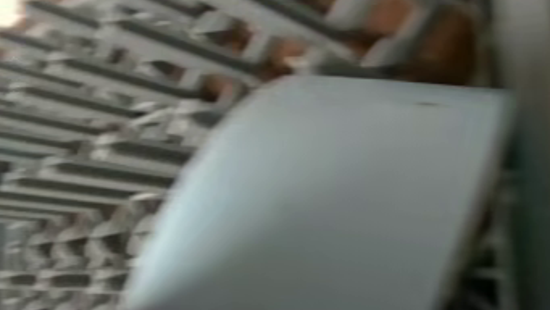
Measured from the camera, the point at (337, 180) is 3 in away.
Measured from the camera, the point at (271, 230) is 3 in away.
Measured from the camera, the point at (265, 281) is 3 in away.
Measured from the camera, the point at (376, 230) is 3 in away.
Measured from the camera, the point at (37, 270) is 16 in away.
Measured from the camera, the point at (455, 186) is 3 in away.
